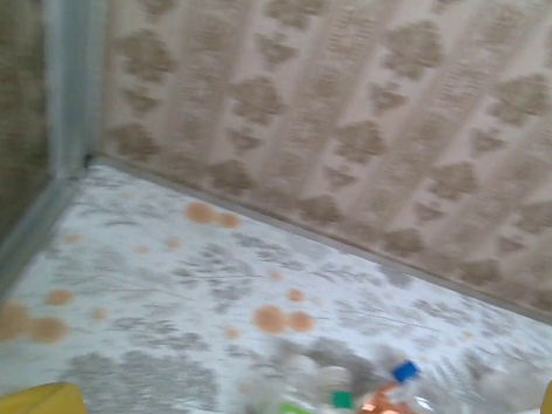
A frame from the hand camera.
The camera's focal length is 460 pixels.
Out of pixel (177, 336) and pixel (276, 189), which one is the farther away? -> pixel (276, 189)
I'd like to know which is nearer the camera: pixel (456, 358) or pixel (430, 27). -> pixel (430, 27)
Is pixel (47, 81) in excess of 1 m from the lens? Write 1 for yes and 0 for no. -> 0
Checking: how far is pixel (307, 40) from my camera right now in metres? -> 0.52
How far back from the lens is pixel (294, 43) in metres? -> 0.53
